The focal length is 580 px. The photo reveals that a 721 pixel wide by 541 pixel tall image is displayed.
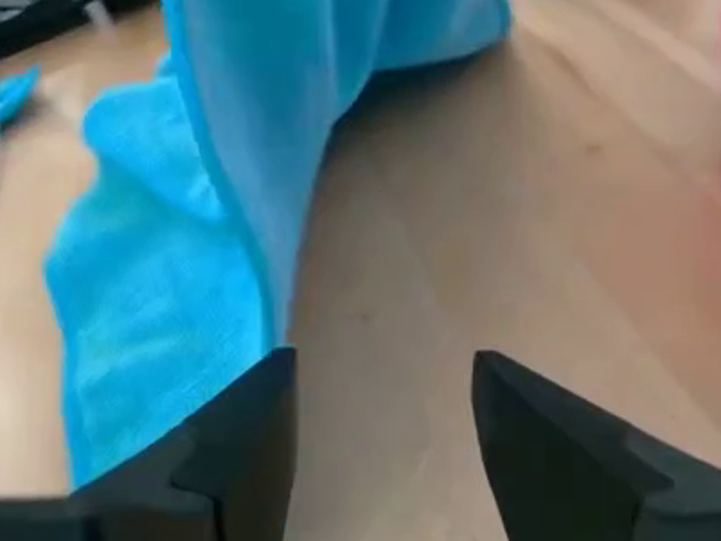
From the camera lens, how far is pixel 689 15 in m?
0.262

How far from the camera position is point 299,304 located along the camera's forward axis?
21.2 centimetres

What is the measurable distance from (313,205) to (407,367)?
89 mm

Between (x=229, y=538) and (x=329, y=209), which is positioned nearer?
(x=229, y=538)

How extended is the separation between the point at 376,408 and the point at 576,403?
104 millimetres

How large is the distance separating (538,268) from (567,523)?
0.132 m

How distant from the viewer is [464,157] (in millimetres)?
240

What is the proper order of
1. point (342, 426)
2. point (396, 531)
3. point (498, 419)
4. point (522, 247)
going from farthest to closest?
point (522, 247) > point (342, 426) > point (396, 531) > point (498, 419)

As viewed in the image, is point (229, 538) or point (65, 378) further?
point (65, 378)

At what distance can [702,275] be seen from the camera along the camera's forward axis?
0.181m

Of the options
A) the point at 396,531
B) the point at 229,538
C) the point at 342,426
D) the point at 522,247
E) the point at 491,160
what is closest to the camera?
the point at 229,538

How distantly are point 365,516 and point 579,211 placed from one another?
126mm

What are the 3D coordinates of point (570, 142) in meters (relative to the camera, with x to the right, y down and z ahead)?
(0.082, -0.050, 0.231)

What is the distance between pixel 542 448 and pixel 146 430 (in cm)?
13.8

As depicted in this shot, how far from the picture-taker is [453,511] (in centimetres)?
15.4

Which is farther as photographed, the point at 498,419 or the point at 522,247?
the point at 522,247

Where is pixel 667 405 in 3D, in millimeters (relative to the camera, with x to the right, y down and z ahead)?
(83, 36, 159)

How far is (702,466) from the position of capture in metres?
0.064

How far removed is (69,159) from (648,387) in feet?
0.983

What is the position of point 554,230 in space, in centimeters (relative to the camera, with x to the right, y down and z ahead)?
(6.7, -1.4, 20.5)

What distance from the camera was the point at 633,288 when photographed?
18.4 cm

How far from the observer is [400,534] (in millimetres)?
154

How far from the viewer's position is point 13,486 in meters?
0.192
